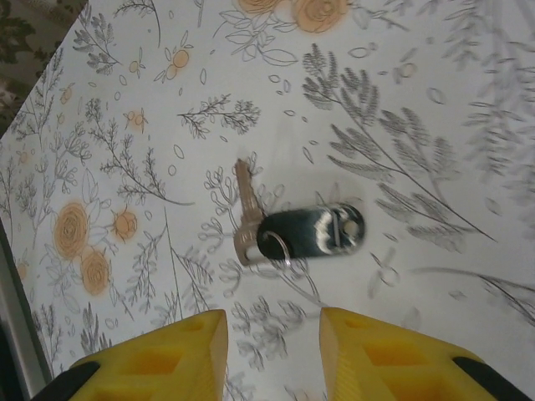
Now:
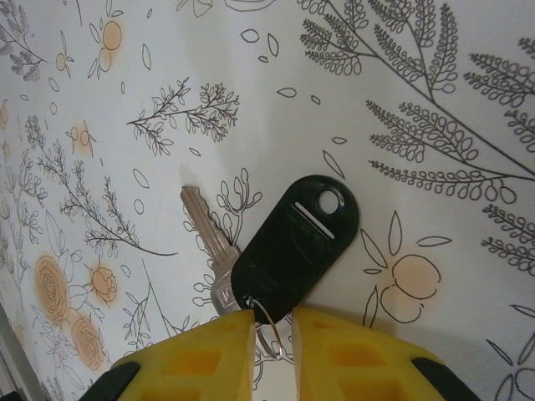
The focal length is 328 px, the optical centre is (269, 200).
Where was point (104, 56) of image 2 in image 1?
[171, 70]
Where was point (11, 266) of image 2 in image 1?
[33, 211]
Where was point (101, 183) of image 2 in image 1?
[144, 152]
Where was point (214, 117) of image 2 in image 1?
[241, 120]
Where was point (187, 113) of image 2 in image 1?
[224, 114]
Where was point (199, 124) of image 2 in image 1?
[230, 123]
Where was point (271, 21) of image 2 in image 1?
[288, 73]
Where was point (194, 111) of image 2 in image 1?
[229, 114]
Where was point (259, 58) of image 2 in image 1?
[277, 91]
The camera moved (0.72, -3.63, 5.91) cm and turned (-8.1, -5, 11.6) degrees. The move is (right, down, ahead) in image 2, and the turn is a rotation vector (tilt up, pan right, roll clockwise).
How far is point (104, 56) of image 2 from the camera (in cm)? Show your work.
Same point in image 1: (171, 70)
Lens distortion: small
Corrected for the turn = (171, 70) rotated by (8.1, 5, -11.6) degrees = (167, 38)
Disparity in x = 167 - 104 = 63 px
Pixels from centre = 167 - 269 = -102 px
Depth = (focal length * move right - pixels from centre * move ahead) / disparity = (328 * 0.72 - (-102) * 5.91) / 63 = (236.16 - (-602.82)) / 63 = 838.98 / 63 = 13.3 cm
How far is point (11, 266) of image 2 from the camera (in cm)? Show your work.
Same point in image 1: (33, 211)
Lens distortion: small
Corrected for the turn = (33, 211) rotated by (8.1, 5, -11.6) degrees = (77, 207)
Disparity in x = 77 - 11 = 66 px
Pixels from centre = 77 - 269 = -192 px
Depth = (focal length * move right - pixels from centre * move ahead) / disparity = (328 * 0.72 - (-192) * 5.91) / 66 = (236.16 - (-1134.72)) / 66 = 1370.88 / 66 = 20.8 cm
